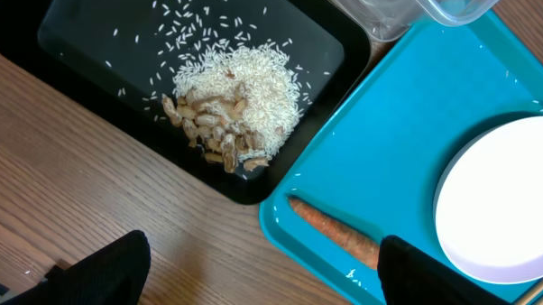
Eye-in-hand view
If the arm jogs its gripper a bit to the left in the camera image, does that move it toward or away from the carrot?
Answer: away from
If the white bowl at pixel 493,198 were pushed to the left in the image, would it end up nearer the photo's centre?
Answer: yes
